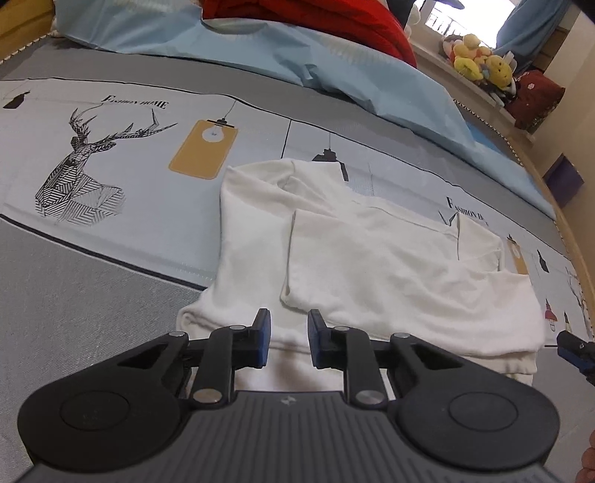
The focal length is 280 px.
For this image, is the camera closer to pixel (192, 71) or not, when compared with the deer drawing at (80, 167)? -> Nope.
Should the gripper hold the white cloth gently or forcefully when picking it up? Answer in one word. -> Gently
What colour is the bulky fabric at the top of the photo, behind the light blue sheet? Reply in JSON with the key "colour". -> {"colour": "red"}
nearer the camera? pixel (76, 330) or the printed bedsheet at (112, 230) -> Pixel (76, 330).
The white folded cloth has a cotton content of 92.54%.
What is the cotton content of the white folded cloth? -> The white folded cloth has a cotton content of 92.54%.
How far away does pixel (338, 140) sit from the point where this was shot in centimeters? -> Roughly 42.5 cm.
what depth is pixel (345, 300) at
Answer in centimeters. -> Roughly 25.2 cm.
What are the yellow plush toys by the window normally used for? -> They are normally used for cuddling, playing with or decorating a room.
